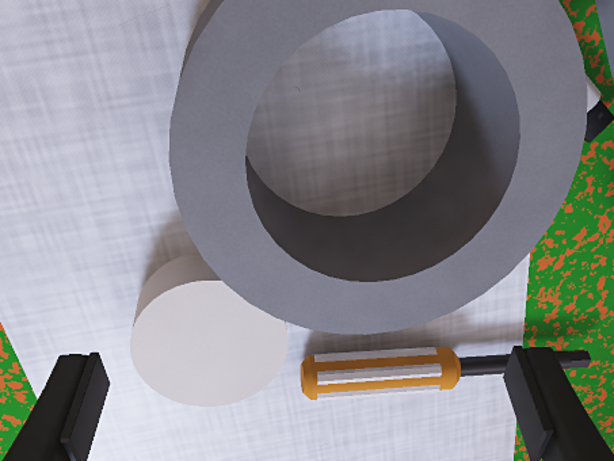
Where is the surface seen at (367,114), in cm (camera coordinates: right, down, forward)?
(2.1, -4.0, 20.2)

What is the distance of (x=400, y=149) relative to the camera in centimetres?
20.9

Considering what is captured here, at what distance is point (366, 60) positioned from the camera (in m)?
0.19

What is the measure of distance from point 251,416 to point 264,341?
0.06m

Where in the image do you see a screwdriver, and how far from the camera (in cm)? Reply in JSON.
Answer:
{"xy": [403, 370], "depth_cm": 23.2}

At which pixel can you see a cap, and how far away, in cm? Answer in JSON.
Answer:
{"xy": [202, 336], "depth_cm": 20.6}

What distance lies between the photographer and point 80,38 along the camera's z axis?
17.9 centimetres

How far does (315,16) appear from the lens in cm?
13.9

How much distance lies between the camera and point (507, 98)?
161 mm

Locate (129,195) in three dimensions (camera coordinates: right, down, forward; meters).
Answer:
(-0.061, -0.012, 0.202)

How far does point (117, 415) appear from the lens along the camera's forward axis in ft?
0.80

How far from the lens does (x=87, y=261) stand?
21.0cm

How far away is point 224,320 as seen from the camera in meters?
0.20
